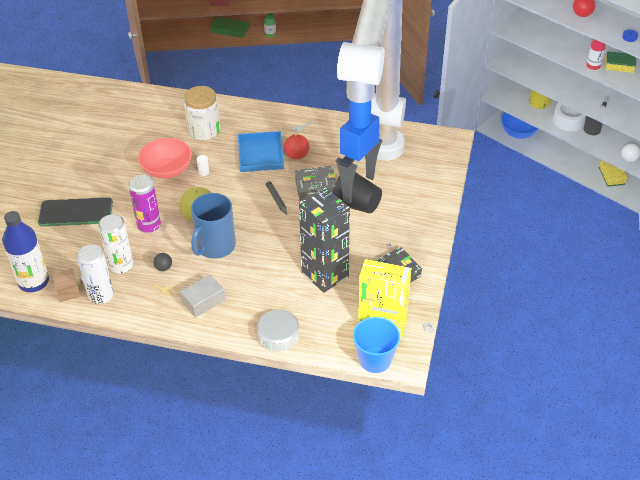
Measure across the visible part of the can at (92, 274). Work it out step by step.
Real span: about 5.1 cm
Opposite edges: (83, 277), (108, 271)
Apparent span = sqrt((108 - 83)^2 + (277 - 271)^2) = 26 px
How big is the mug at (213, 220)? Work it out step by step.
Real span: about 13.9 cm
Opposite edges: (213, 193), (213, 258)
Apparent span = 258 - 193 = 65 px
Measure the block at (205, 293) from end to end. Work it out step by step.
Real span: about 8.2 cm
Opposite edges: (185, 305), (220, 285)
Apparent span = sqrt((220 - 185)^2 + (305 - 285)^2) = 40 px
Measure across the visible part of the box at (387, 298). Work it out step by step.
Real span: about 9.6 cm
Opposite edges: (359, 296), (408, 300)
Apparent span = sqrt((408 - 359)^2 + (300 - 296)^2) = 49 px
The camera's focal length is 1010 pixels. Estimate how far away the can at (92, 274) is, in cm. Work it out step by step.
Depth = focal length * real span / apparent span = 1010 * 5.1 / 26 = 198.1 cm
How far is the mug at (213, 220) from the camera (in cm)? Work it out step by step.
Depth = focal length * real span / apparent span = 1010 * 13.9 / 65 = 216.0 cm
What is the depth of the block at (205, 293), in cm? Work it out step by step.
Depth = focal length * real span / apparent span = 1010 * 8.2 / 40 = 207.1 cm
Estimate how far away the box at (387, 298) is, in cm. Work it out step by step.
Depth = focal length * real span / apparent span = 1010 * 9.6 / 49 = 197.9 cm
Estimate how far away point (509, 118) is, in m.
3.541
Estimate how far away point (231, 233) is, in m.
2.154
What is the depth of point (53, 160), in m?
2.392
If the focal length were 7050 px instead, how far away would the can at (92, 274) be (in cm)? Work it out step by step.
Depth = focal length * real span / apparent span = 7050 * 5.1 / 26 = 1382.9 cm
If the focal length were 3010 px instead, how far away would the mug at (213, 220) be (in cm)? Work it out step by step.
Depth = focal length * real span / apparent span = 3010 * 13.9 / 65 = 643.7 cm
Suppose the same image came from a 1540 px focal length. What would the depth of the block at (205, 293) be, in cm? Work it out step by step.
Depth = focal length * real span / apparent span = 1540 * 8.2 / 40 = 315.7 cm
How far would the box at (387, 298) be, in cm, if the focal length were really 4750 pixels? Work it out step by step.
Depth = focal length * real span / apparent span = 4750 * 9.6 / 49 = 930.6 cm
